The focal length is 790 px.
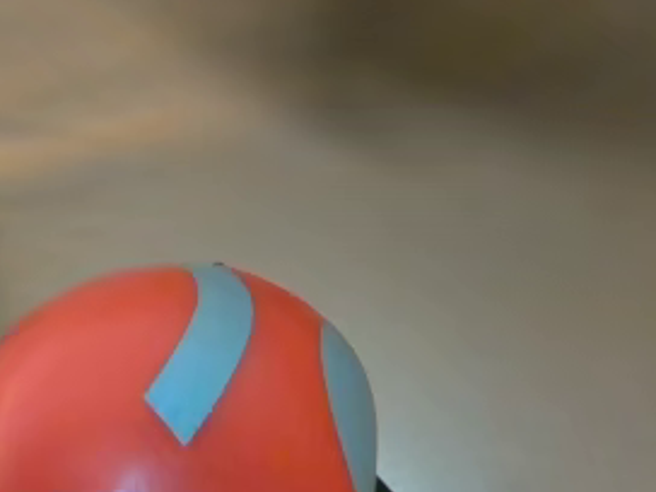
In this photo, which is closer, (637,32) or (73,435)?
(73,435)

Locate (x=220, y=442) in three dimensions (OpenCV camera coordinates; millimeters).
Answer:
(-10, 17, 69)

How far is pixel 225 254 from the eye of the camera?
0.798 feet

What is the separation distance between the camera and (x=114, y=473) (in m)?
0.066

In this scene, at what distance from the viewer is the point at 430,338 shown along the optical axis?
240mm

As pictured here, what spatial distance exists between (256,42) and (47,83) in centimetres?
7.1

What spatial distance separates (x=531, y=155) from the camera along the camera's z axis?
239 mm

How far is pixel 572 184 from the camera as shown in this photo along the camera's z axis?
9.37 inches

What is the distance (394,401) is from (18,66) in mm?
161

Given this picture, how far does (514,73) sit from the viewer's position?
23.9cm

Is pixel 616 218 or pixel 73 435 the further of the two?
pixel 616 218

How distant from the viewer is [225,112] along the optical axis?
24.3cm

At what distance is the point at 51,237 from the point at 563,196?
155 mm

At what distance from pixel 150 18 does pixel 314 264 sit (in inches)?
3.71

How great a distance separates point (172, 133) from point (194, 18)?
0.037 meters

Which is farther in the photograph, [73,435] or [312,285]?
[312,285]

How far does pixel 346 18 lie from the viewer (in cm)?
24.1

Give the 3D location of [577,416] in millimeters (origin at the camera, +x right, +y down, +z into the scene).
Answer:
(68, 47, 238)

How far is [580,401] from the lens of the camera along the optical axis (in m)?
0.238

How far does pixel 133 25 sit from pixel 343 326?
116mm

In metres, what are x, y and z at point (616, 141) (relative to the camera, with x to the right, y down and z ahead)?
(0.078, -0.030, 0.237)
